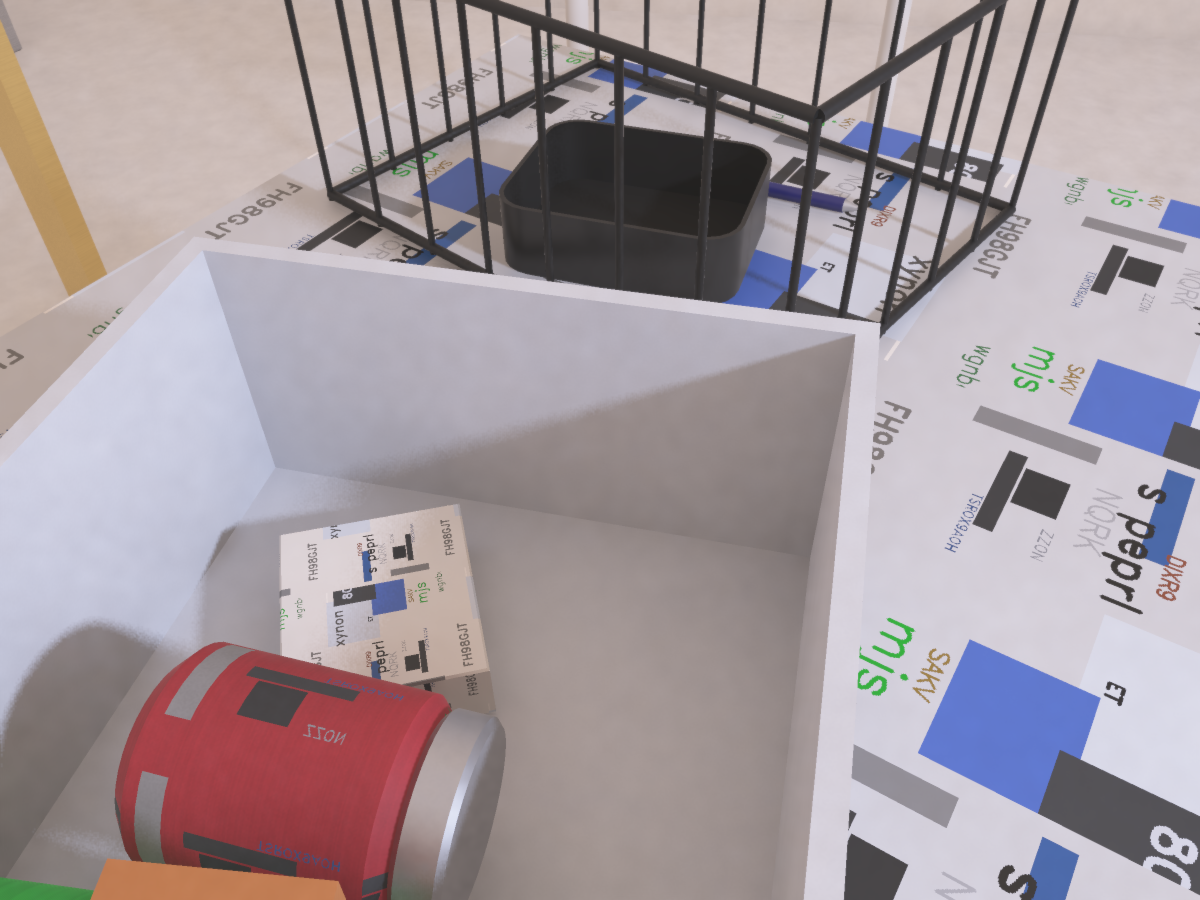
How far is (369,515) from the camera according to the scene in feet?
1.46

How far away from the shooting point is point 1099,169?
2.20 meters

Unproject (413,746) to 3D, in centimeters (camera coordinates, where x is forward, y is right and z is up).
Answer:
(27.3, -5.0, -8.0)

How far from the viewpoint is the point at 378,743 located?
0.27 m

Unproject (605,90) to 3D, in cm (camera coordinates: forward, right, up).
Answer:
(75.1, 0.4, 26.7)

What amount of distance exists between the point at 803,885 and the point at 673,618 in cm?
19.1

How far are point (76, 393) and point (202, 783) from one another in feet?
0.46

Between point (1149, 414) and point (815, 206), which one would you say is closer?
point (1149, 414)

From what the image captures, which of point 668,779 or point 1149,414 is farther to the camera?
point 1149,414

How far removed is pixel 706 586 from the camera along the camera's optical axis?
0.41 m

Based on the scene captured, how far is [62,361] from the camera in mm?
529

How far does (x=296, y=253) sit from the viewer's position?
0.38m

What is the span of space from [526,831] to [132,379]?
20.8cm

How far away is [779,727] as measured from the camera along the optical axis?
1.201ft

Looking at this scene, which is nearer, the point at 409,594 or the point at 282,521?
the point at 409,594

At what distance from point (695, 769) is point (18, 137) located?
5.616ft

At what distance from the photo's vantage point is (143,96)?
2.52 meters
